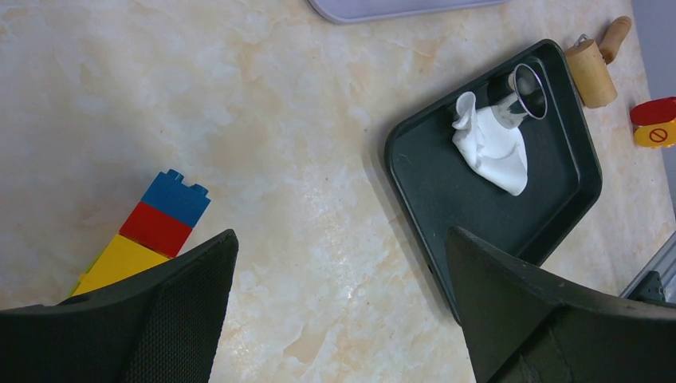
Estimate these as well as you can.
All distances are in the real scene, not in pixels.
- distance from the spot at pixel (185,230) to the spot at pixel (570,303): 184 millimeters
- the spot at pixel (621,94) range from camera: 592 millimeters
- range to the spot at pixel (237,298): 269 millimeters
